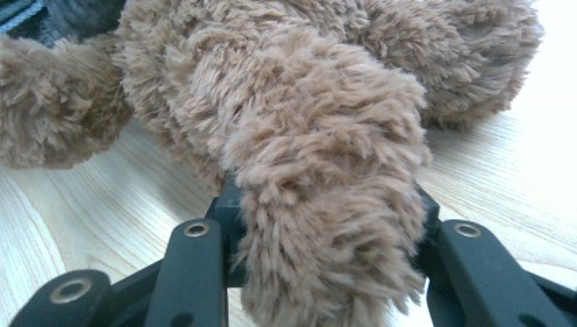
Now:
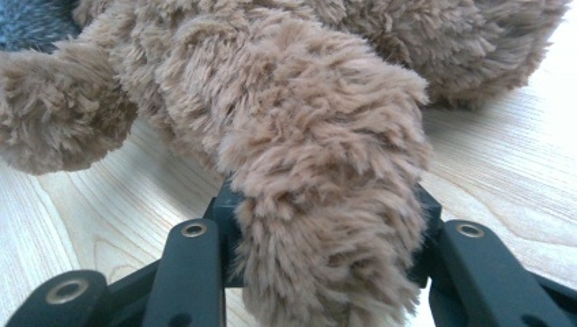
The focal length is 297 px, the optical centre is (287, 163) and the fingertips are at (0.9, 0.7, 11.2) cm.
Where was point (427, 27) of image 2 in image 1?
[419, 55]
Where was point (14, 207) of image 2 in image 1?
[2, 226]
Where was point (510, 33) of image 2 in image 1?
[493, 62]
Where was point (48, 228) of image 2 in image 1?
[38, 247]
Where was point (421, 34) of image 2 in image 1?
[413, 61]
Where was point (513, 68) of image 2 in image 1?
[497, 94]
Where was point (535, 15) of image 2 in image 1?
[513, 47]
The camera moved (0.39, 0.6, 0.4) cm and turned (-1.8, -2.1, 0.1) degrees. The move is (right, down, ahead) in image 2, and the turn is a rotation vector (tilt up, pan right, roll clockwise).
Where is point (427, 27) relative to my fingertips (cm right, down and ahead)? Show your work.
In image 1: (419, 55)
Lens distortion: small
Without the rotation = (419, 55) rotated by (1.8, 2.1, -0.1) degrees = (434, 42)
Parallax in y = 42 − 27 = 15 px
Pixels from centre = 42 − 163 = -121 px
Depth = (focal length × move down − pixels from centre × move ahead) / parallax = (297 × 0.6 − (-121) × 0.4) / 15 = (178.2 − (-48.4)) / 15 = 226.6 / 15 = 15.1 cm
Right of the camera = (x − centre x) × depth / focal length = (427 − 287) × 15.1 / 297 = 7.1 cm
Down from the camera = (y − centre y) × depth / focal length = (27 − 163) × 15.1 / 297 = -6.9 cm
Offset = (right, down, depth) − fingertips = (7.1, -6.9, 15.1) − (0.9, 0.7, 11.2) = (6.2, -7.6, 3.9) cm
Between the fingers? no
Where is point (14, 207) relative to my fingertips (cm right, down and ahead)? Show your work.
In image 1: (2, 226)
Lens distortion: small
Without the rotation = (2, 226) rotated by (1.8, 2.1, -0.1) degrees = (24, 215)
Parallax in x = 24 − 14 = 10 px
Pixels from centre = 24 − 287 = -263 px
Depth = (focal length × move right − pixels from centre × move ahead) / parallax = (297 × 0.39 − (-263) × 0.4) / 10 = (115.83 − (-105.2)) / 10 = 221.03 / 10 = 22.1 cm
Right of the camera ≈ -20.6 cm
Down from the camera ≈ 3.4 cm
Offset = (right, down, depth) − fingertips = (-20.6, 3.4, 22.1) − (0.9, 0.7, 11.2) = (-21.5, 2.7, 10.9) cm
Between the fingers? no
